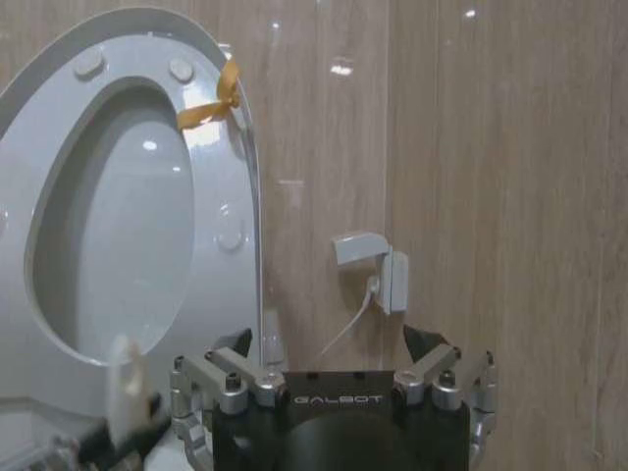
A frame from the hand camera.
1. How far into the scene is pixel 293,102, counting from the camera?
about 76.9 cm
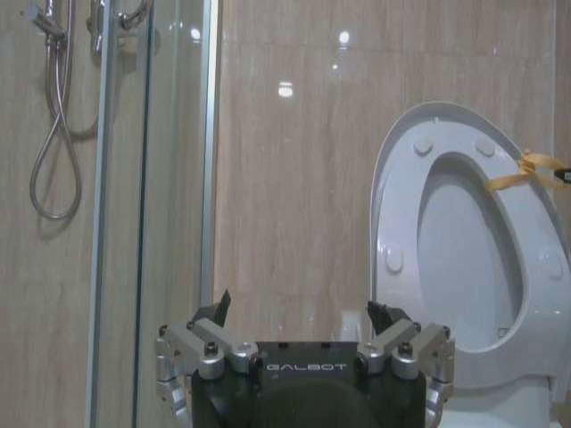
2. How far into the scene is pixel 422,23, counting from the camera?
about 93.4 cm
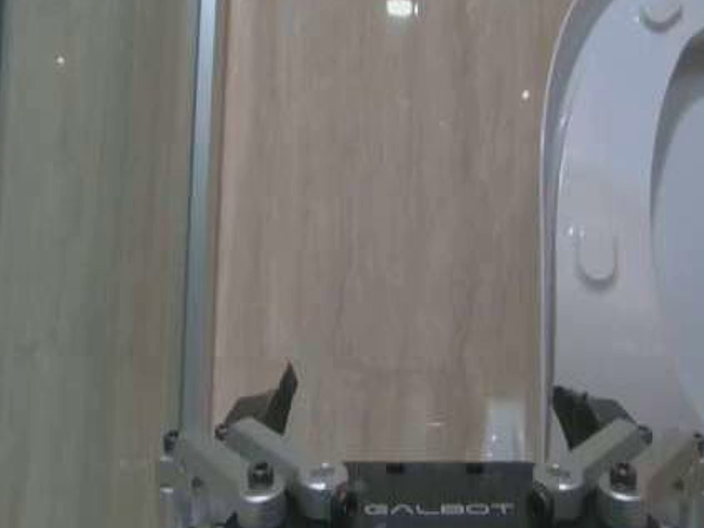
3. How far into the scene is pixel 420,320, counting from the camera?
about 73.1 cm
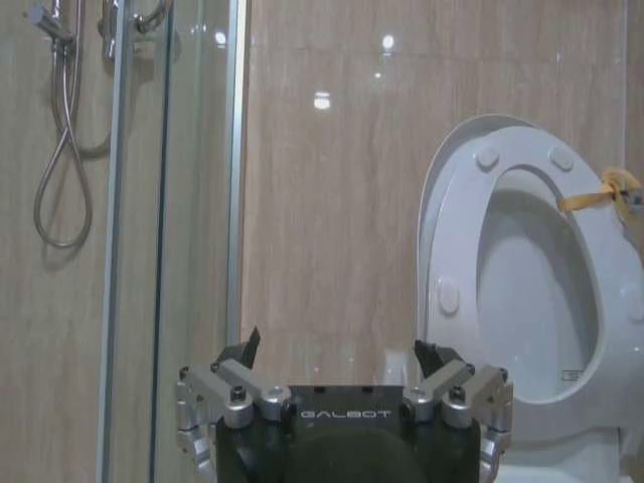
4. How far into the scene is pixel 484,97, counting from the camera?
about 92.0 cm
